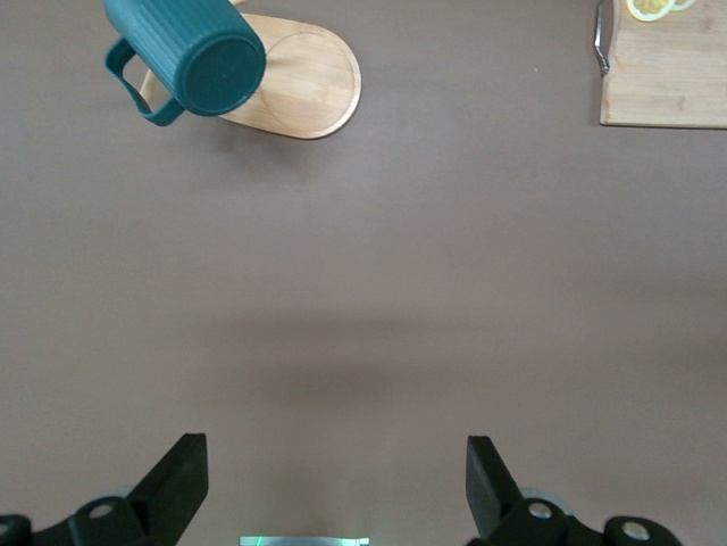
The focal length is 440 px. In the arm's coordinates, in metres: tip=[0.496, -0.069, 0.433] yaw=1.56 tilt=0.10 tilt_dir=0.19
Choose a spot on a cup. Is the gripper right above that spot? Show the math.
Cup: pixel (194, 58)
Spot straight below the gripper: (352, 262)
Gap right in the picture ≈ -0.100 m
Gap up in the picture ≈ 0.185 m
Picture right, in the arm's axes = (cos(yaw), sin(yaw)) = (cos(1.56), sin(1.56)) = (0.011, 1.000)
Picture up, in the arm's axes = (-sin(yaw), cos(yaw)) = (-1.000, 0.011)
Move = gap right · picture right + gap up · picture up = -0.100 · (0.011, 1.000) + 0.185 · (-1.000, 0.011) = (-0.186, -0.098) m
Goal = tip + move = (0.496, -0.069) + (-0.186, -0.098) = (0.310, -0.167) m
Length of the move = √((-0.186)² + (-0.098)²) = 0.210 m
Lined up (within 0.02 m)? 0.210 ≥ 0.02, so no
